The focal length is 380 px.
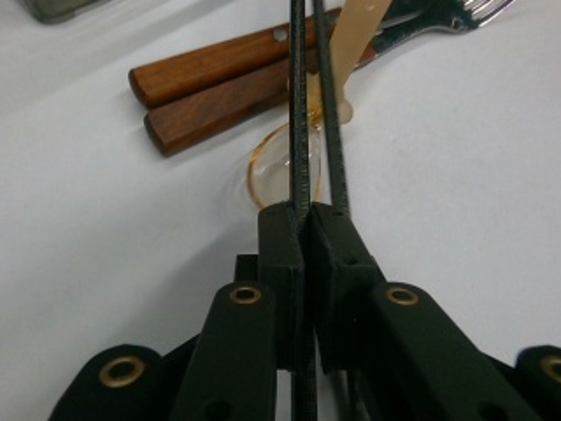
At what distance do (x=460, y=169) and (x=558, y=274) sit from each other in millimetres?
50

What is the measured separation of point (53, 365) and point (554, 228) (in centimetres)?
17.6

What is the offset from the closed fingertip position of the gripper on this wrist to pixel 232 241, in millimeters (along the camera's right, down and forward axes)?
(-22, 3, 14)

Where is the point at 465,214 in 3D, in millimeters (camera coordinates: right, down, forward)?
(68, 2, 143)

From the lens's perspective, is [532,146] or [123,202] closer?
[123,202]

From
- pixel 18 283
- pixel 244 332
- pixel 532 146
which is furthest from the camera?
pixel 532 146

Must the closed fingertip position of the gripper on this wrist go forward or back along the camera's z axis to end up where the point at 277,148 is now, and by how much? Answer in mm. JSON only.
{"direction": "forward", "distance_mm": 31}

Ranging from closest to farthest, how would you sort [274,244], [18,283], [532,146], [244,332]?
[244,332]
[274,244]
[18,283]
[532,146]

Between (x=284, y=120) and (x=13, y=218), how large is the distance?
0.335ft

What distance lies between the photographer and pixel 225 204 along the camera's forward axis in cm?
13.3

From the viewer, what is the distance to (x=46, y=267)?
117 mm

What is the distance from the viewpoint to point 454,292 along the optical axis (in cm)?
13.0

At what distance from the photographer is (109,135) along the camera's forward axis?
13.9 centimetres

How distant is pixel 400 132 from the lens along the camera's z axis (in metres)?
0.16

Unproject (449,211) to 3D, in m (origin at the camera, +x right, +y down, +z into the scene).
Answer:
(0.063, 0.000, 0.143)

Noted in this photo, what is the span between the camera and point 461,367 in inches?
2.15

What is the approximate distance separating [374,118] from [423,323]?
110 millimetres

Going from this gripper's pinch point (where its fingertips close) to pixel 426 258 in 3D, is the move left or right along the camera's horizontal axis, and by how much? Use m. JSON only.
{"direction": "right", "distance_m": 0.045}

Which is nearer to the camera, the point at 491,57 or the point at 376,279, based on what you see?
the point at 376,279

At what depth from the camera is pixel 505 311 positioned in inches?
5.09

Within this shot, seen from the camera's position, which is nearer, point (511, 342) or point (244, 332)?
point (244, 332)

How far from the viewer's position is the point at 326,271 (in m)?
0.08

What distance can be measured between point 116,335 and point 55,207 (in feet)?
0.16

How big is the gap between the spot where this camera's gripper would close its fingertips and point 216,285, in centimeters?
3.1

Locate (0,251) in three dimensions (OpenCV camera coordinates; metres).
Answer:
(-0.089, 0.013, 0.117)

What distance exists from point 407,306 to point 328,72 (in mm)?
92

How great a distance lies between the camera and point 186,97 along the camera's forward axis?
0.448 ft
